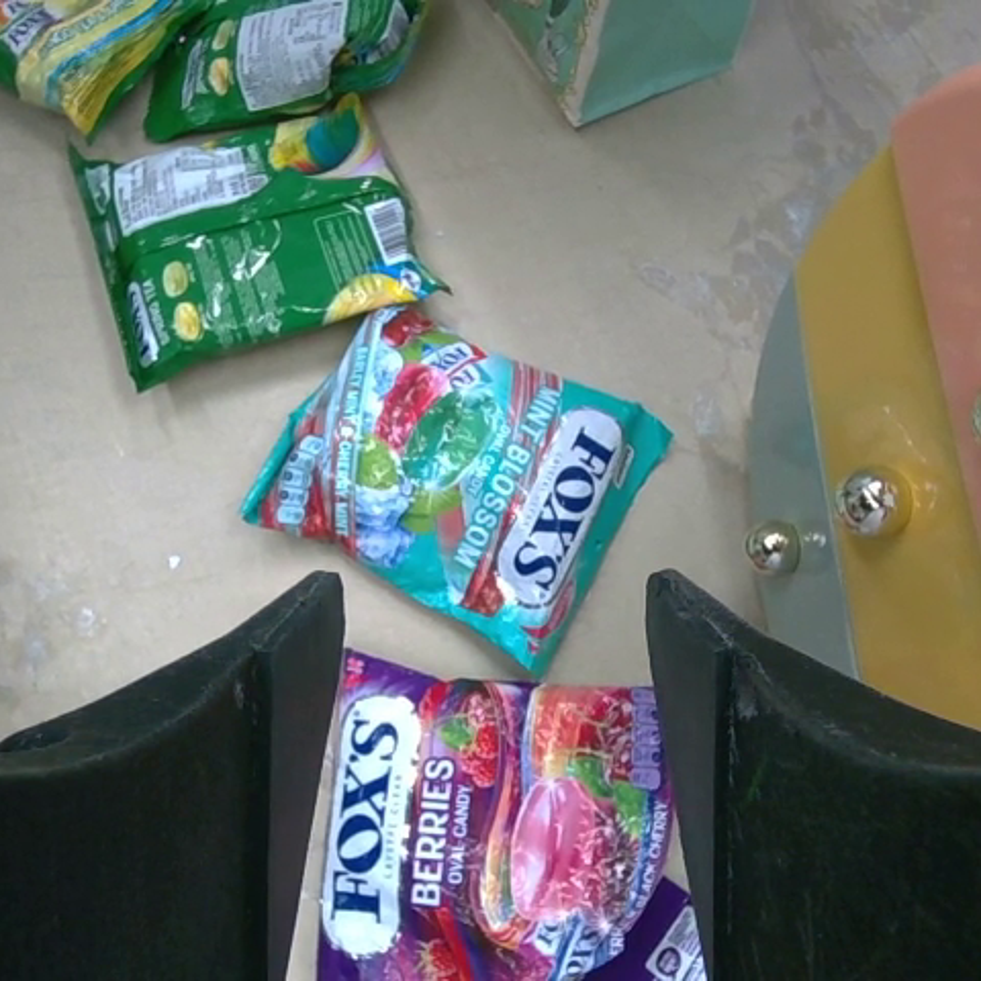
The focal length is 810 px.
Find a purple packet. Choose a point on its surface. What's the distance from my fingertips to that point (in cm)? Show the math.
Where the fingertips would meet: pixel (493, 586), depth ≈ 15.0 cm
Purple packet: pixel (501, 828), depth ≈ 30.7 cm
Forward = object depth − fingertip depth = 30.7 − 15.0 = 15.7 cm
Right of the fingertips ≈ 0.2 cm
Down from the fingertips ≈ 11.0 cm
Distance = √(forward² + right² + down²) = √(15.7² + 0.2² + 11.0²) = 19.2 cm
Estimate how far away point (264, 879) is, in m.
0.10
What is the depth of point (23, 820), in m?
0.05
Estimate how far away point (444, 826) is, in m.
0.31
